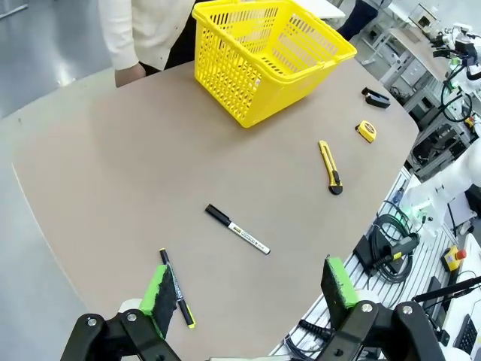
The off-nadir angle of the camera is 34 deg.
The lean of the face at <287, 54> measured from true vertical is 8 deg.
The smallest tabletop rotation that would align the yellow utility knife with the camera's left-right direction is 86 deg.
